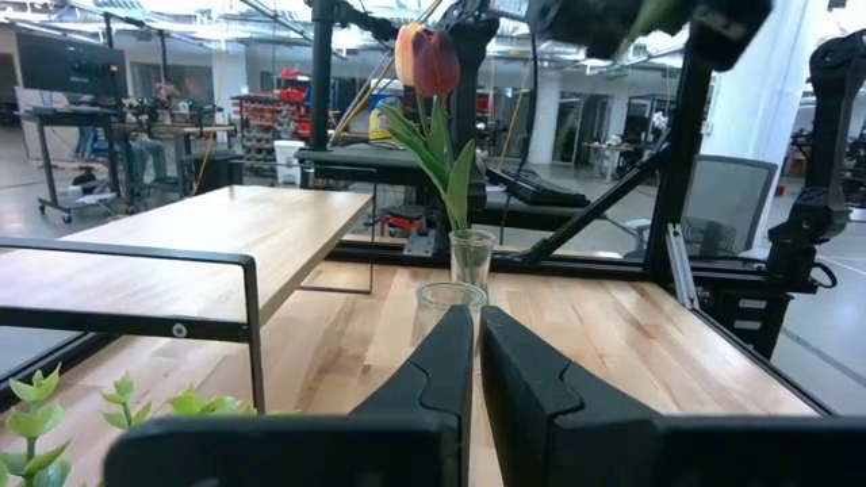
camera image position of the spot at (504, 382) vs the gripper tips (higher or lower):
lower
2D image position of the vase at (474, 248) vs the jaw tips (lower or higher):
higher
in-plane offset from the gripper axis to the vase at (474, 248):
2.7 cm to the right / 9.9 cm down
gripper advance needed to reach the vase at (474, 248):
32.9 cm
